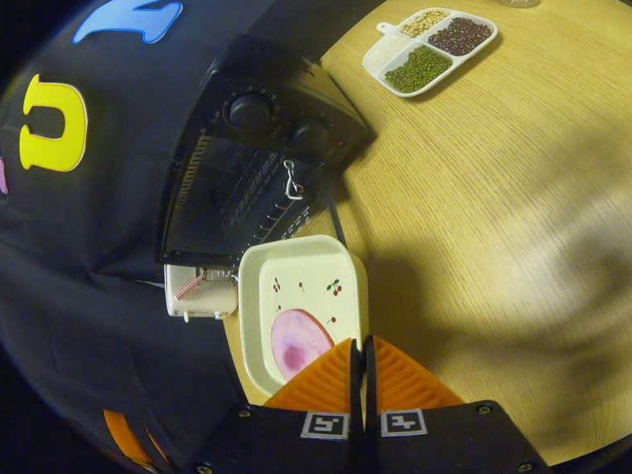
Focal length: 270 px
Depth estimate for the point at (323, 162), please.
27.8 cm
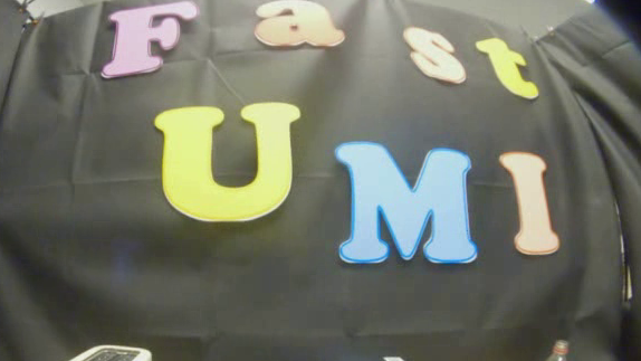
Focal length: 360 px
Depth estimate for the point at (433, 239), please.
85.8 cm
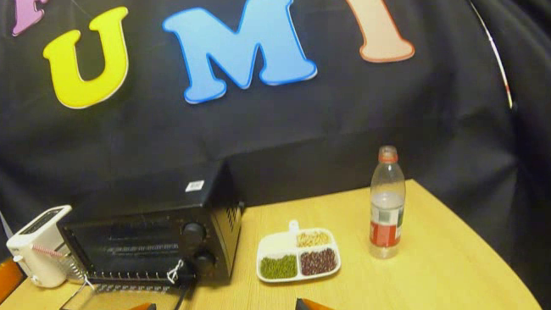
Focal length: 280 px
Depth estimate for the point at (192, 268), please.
42.2 cm
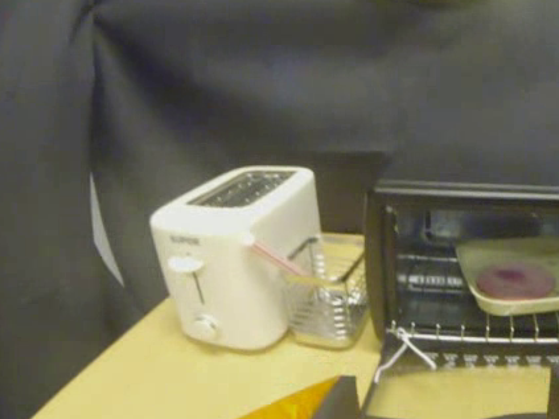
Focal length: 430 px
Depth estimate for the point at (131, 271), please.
92.3 cm
